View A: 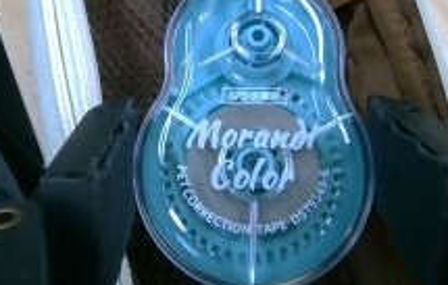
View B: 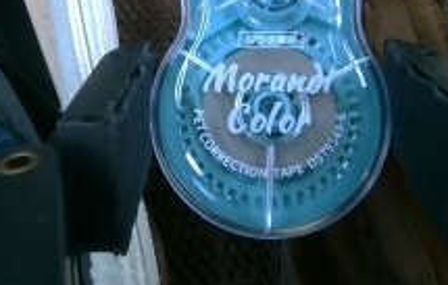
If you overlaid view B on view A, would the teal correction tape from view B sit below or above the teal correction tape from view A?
Above.
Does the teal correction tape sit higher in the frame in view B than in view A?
Yes.
